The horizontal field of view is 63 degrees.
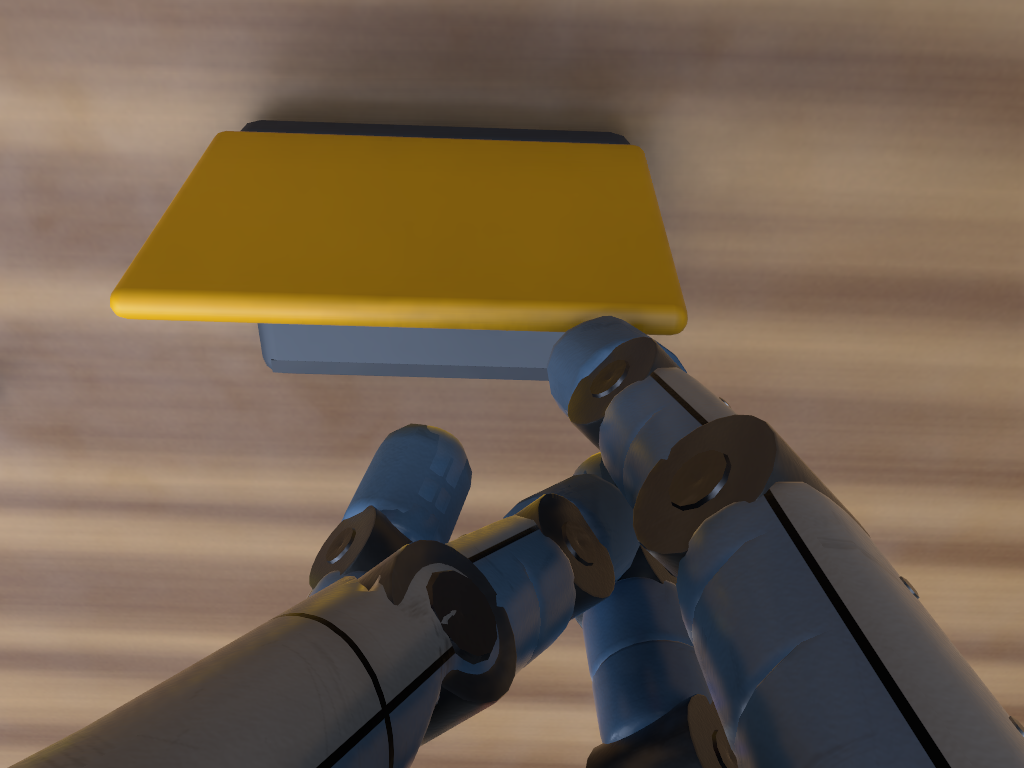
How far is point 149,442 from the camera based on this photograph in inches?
10.75

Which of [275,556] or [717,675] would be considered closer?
[717,675]

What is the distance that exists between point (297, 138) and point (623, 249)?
0.271ft

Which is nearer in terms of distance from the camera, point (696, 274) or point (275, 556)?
point (696, 274)

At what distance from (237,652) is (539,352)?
17.2 cm

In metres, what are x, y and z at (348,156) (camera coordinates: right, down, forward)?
(-0.036, -0.050, 0.185)

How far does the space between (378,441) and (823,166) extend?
0.509ft

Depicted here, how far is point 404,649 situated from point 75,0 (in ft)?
0.64

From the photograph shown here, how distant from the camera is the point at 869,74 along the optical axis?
0.685 feet

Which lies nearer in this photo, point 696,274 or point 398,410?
point 696,274

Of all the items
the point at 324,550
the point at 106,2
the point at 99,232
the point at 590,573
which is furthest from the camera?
the point at 99,232

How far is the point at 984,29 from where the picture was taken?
203mm

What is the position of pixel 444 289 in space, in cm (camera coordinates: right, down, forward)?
(-1.2, -1.6, 14.6)

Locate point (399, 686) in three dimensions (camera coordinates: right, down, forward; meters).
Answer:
(-0.009, 0.025, 0.070)

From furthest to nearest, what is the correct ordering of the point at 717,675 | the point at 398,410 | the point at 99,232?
the point at 398,410
the point at 99,232
the point at 717,675

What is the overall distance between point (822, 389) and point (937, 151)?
7.7 centimetres

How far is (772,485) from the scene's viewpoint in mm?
77

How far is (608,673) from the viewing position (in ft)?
0.40

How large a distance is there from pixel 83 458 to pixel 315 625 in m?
0.24

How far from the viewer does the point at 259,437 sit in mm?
272

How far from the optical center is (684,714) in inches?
4.32

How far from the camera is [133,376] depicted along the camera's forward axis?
0.849ft

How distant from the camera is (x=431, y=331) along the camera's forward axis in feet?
0.75
